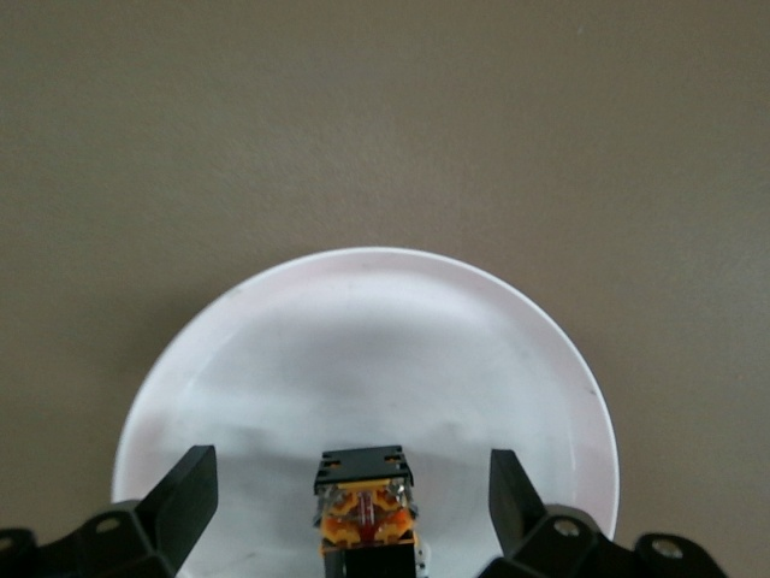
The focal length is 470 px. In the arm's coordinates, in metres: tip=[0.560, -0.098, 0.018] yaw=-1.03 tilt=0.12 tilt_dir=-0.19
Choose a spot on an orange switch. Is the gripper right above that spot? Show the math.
Orange switch: pixel (363, 512)
Going straight down, the gripper lands at: (356, 453)
Gap right in the image ≈ 0.003 m
Gap up in the image ≈ -0.013 m
Image right, in the arm's axes = (cos(yaw), sin(yaw)) = (cos(-1.03), sin(-1.03)) = (0.515, -0.857)
Image up, in the arm's axes = (-sin(yaw), cos(yaw)) = (0.857, 0.515)
Move = gap right * image right + gap up * image up = 0.003 * (0.515, -0.857) + (-0.013) * (0.857, 0.515) = (-0.010, -0.009) m
New position = tip + move = (0.560, -0.098) + (-0.010, -0.009) = (0.550, -0.107) m
Length of the move = sqrt((-0.010)^2 + (-0.009)^2) = 0.013 m
Lined up (within 0.02 m)? 0.013 < 0.02, so yes
